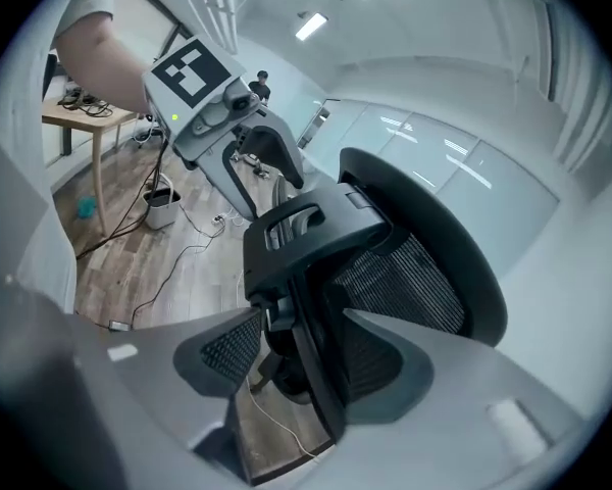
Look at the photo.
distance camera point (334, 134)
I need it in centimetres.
285.6
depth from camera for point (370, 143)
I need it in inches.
83.3
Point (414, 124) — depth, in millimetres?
1538
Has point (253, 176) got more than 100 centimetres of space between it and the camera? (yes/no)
Yes
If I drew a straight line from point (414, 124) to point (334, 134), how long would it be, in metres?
1.764
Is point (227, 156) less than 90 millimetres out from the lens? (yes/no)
No
